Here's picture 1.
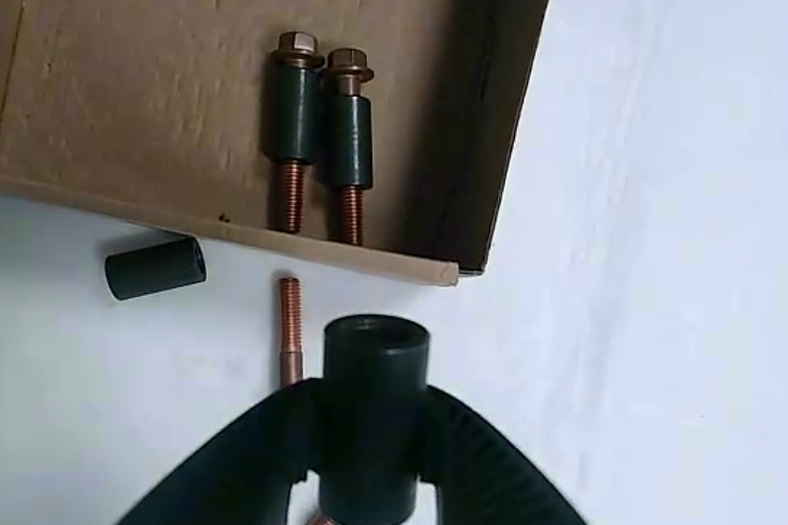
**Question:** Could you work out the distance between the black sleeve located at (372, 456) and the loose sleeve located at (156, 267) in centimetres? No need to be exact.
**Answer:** Approximately 15 centimeters.

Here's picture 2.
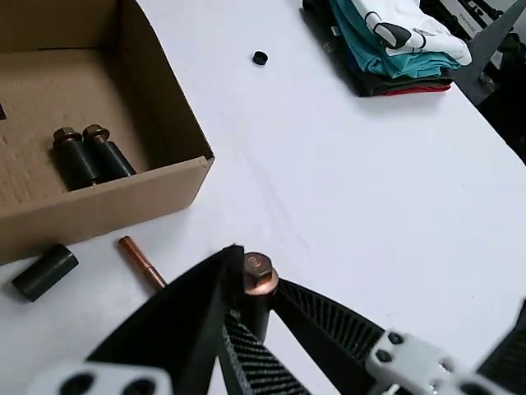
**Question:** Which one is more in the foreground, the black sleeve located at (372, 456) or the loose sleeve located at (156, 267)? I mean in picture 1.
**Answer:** The black sleeve, by the look of it.

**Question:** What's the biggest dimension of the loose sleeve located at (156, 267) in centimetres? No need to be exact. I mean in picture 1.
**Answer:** I'd say 4 centimeters.

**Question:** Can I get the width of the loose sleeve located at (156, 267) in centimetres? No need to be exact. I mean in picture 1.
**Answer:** The loose sleeve located at (156, 267): about 2 centimeters.

